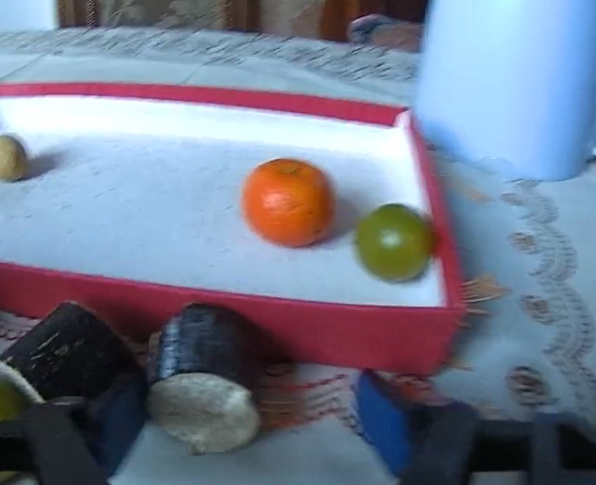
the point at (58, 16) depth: 86 centimetres
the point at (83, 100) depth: 33 centimetres
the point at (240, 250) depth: 23 centimetres
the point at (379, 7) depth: 114 centimetres
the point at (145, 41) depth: 57 centimetres
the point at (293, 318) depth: 17 centimetres
